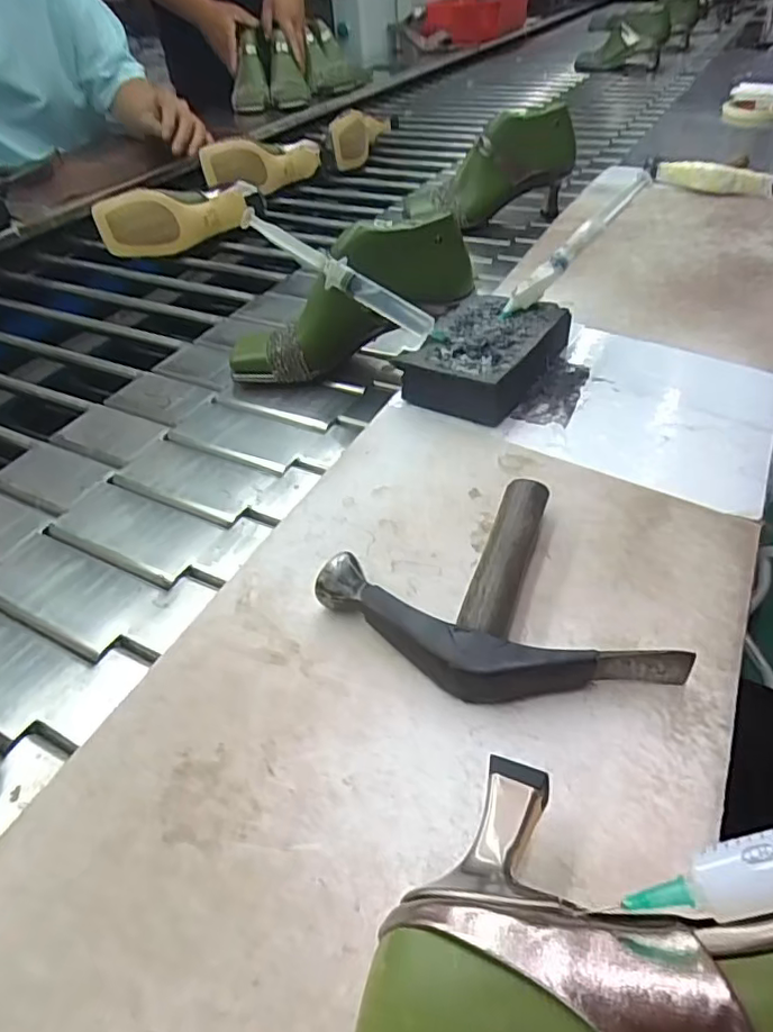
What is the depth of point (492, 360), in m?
0.46
